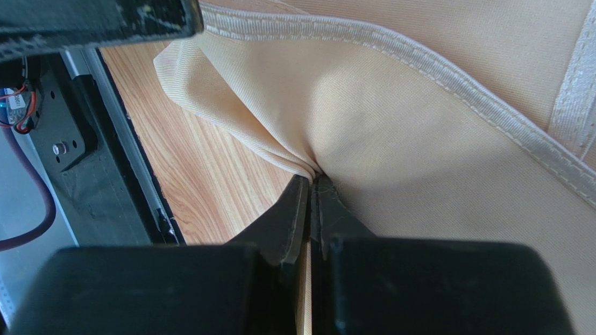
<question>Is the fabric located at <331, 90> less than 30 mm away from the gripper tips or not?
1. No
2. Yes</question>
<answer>1.</answer>
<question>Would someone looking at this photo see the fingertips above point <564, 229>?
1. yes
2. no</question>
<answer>1.</answer>
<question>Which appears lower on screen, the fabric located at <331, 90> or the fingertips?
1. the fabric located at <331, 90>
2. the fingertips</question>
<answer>2.</answer>
